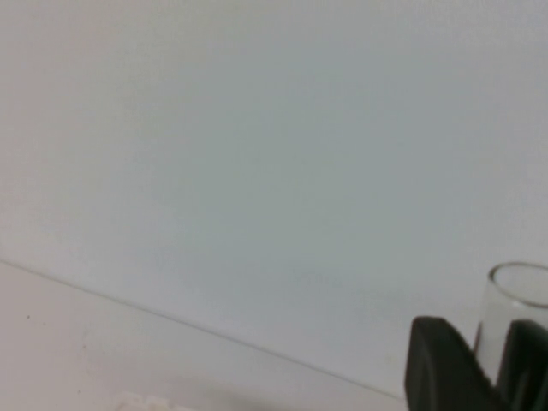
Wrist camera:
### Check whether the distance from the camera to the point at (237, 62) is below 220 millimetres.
no

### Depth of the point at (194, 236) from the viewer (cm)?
approx. 40.6 centimetres

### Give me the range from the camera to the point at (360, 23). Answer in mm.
approx. 257 millimetres

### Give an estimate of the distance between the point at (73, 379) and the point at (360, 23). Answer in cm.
approx. 34.8 centimetres

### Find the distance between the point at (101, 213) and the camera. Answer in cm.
approx. 45.7 centimetres

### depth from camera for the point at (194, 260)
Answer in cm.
approx. 42.2 centimetres

